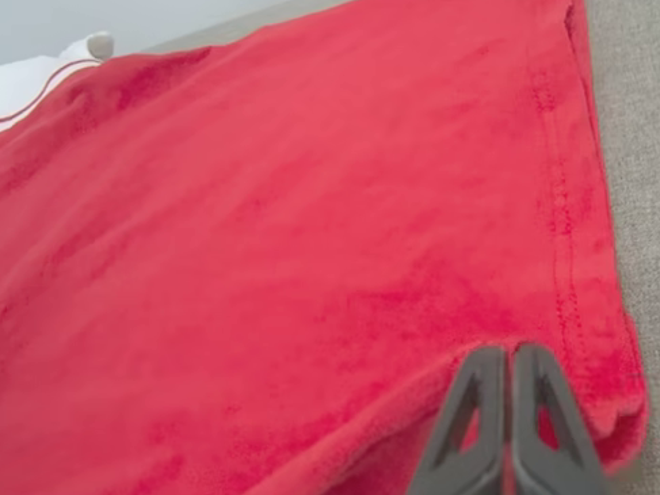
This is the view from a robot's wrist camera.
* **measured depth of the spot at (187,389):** 22.2 cm
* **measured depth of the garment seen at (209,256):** 25.8 cm
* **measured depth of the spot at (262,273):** 23.8 cm
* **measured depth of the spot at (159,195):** 29.9 cm
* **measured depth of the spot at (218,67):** 35.6 cm
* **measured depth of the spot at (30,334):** 28.2 cm
